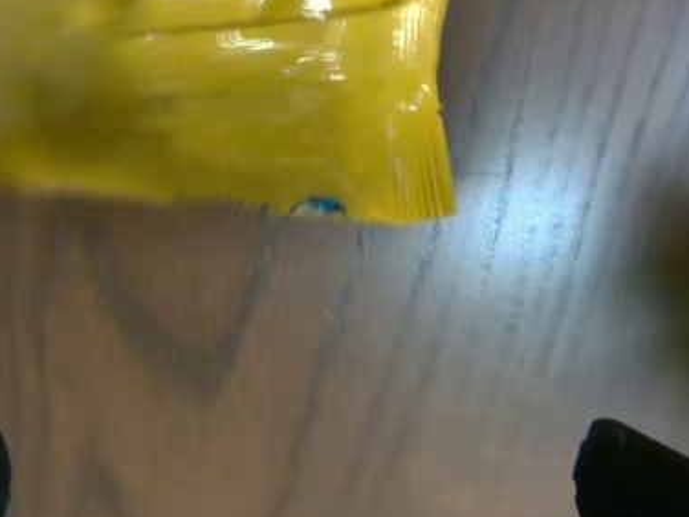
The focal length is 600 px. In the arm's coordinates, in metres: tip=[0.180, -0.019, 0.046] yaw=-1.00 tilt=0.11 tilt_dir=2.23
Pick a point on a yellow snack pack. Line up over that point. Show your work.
Yellow snack pack: pixel (213, 76)
Spot straight below the gripper: (313, 286)
Error right in the image: about -0.017 m
Error up in the image: about 0.055 m
Image right, in the arm's axes = (cos(yaw), sin(yaw)) = (cos(-1.00), sin(-1.00)) = (0.540, -0.841)
Image up, in the arm's axes = (-sin(yaw), cos(yaw)) = (0.841, 0.540)
Move = error right * image right + error up * image up = -0.017 * (0.540, -0.841) + 0.055 * (0.841, 0.540) = (0.037, 0.044) m
Target = tip + move = (0.180, -0.019) + (0.037, 0.044) = (0.217, 0.025) m
Length of the move = sqrt(0.037^2 + 0.044^2) = 0.057 m
Already lined up (within 0.02 m)? 0.057 >= 0.02, so no
